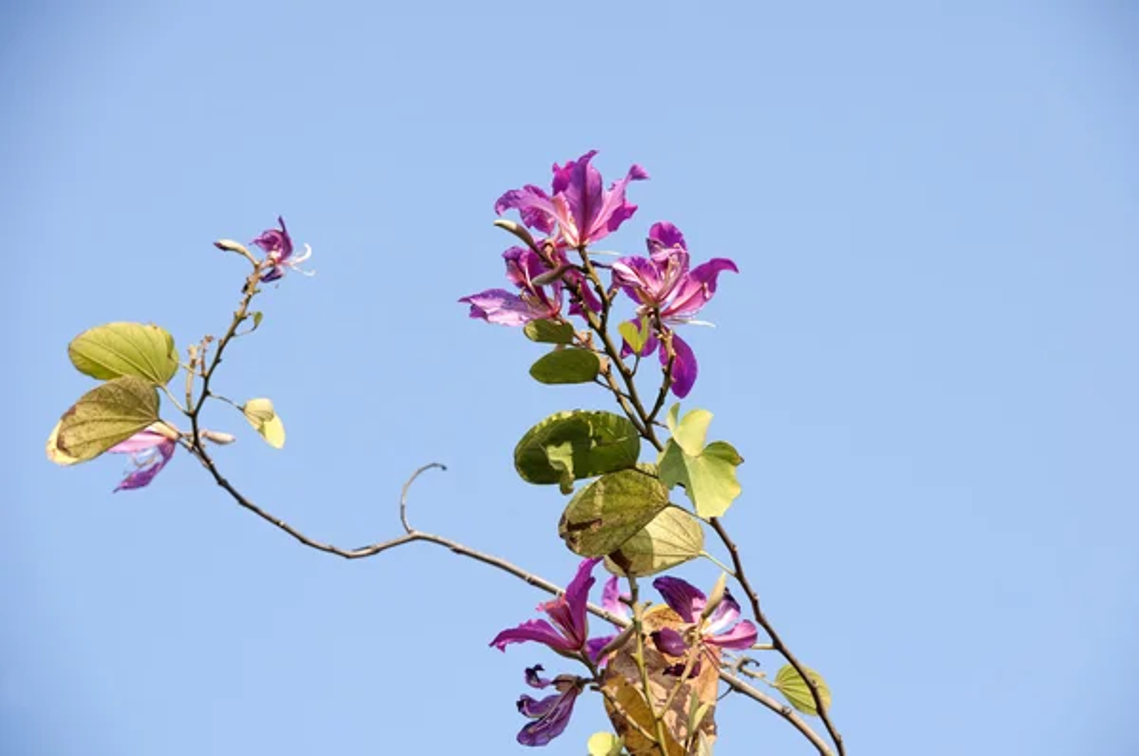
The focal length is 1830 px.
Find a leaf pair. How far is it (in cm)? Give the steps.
Location: (120, 390)
Edge pixels: (65, 464), (154, 325)
Apparent span = sqrt((154 - 65)^2 + (464 - 325)^2) = 165 px
Actual span ≈ 11.3 cm
Distance = focal length * actual span / apparent span = 1830 * 11.3 / 165 = 125.3 cm
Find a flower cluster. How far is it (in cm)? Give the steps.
Location: (629, 274)
Edge pixels: (494, 207), (705, 323)
Apparent span = sqrt((705 - 494)^2 + (323 - 207)^2) = 241 px
Actual span ≈ 15.6 cm
Distance = focal length * actual span / apparent span = 1830 * 15.6 / 241 = 118.5 cm
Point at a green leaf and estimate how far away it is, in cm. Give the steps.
Location: (576, 447)
Edge pixels: (515, 460), (638, 435)
Apparent span = sqrt((638 - 515)^2 + (460 - 435)^2) = 126 px
Actual span ≈ 8.0 cm
Distance = focal length * actual span / apparent span = 1830 * 8.0 / 126 = 116.2 cm
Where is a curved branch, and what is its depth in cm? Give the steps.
Location: (486, 561)
Edge pixels: (196, 453), (828, 749)
Apparent span = sqrt((828 - 196)^2 + (749 - 453)^2) = 698 px
Actual span ≈ 49.3 cm
Distance = focal length * actual span / apparent span = 1830 * 49.3 / 698 = 129.3 cm
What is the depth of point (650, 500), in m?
1.17
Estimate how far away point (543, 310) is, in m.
1.20
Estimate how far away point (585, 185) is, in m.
1.17
